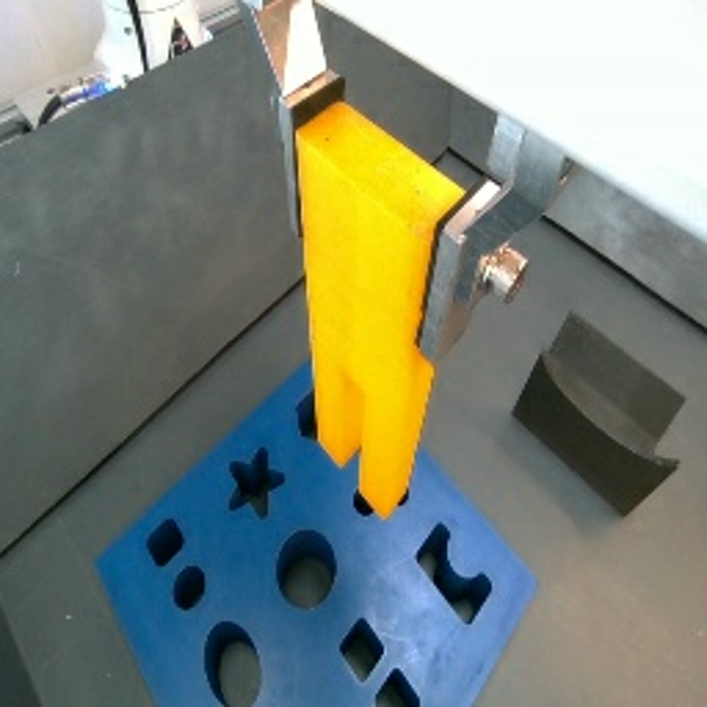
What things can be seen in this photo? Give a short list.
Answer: Gripper jaws, a yellow block, a board with cutouts, a dark curved block, grey walls
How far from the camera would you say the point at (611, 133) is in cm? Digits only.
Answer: 6.6
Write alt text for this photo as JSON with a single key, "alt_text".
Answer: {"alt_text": "A robot gripper holds a yellow block above a blue board with shaped cutouts, with a dark curved block lying nearby."}
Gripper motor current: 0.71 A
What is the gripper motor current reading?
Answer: The gripper motor current is 0.71 A.
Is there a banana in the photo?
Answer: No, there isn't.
